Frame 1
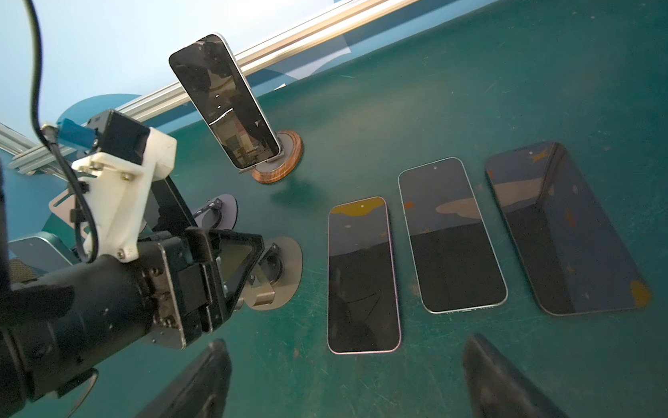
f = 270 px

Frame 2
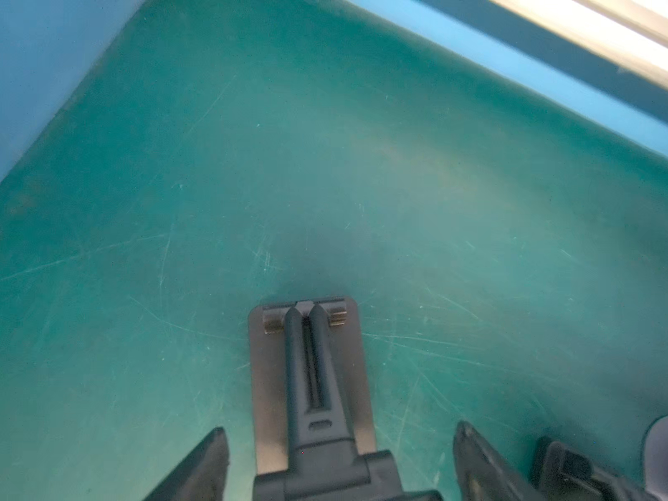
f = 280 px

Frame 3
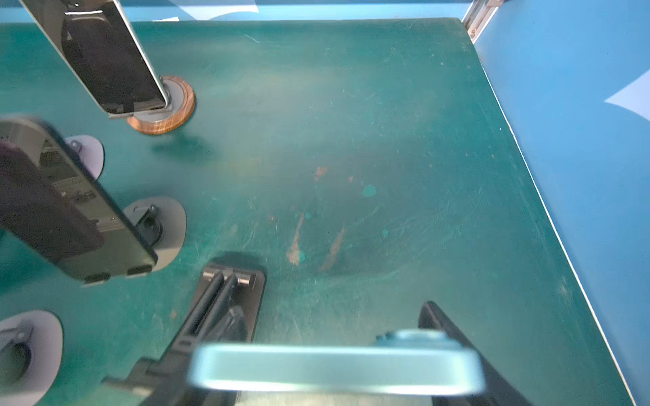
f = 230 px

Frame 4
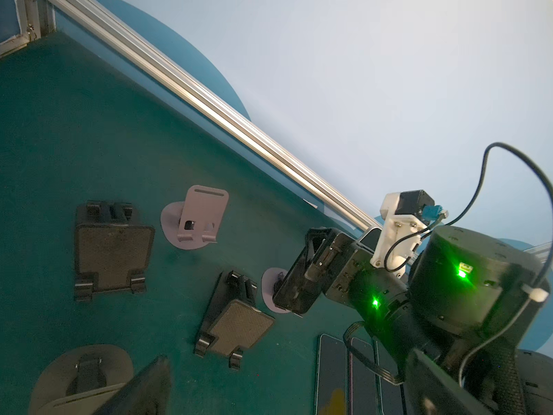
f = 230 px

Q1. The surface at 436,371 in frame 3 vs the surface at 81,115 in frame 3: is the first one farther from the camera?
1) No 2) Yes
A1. 1

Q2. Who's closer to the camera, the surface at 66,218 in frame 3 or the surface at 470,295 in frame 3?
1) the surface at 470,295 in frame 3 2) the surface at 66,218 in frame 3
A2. 2

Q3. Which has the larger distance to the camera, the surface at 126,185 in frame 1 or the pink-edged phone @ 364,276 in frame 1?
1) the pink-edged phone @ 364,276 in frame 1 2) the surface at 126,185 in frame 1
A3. 1

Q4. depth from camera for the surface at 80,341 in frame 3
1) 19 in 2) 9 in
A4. 2

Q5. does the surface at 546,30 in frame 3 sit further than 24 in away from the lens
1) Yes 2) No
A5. 2

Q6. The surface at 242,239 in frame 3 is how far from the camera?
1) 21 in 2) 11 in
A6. 2

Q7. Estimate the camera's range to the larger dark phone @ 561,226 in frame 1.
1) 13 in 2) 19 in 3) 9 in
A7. 3

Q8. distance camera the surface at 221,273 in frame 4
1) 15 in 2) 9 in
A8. 1

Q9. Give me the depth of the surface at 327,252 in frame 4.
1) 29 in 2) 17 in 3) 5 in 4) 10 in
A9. 4

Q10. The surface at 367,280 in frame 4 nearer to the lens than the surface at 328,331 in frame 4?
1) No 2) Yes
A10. 2

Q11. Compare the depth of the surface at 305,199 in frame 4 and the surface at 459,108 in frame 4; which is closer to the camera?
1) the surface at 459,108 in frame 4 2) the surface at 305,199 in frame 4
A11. 1

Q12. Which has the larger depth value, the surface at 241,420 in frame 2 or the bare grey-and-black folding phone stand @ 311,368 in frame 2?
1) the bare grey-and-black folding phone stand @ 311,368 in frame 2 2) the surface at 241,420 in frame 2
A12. 2

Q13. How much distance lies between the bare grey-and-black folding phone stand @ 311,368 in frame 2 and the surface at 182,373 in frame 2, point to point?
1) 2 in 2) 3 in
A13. 2

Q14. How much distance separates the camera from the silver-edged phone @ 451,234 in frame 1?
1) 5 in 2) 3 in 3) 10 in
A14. 3

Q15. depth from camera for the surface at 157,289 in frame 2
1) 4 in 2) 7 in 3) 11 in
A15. 2

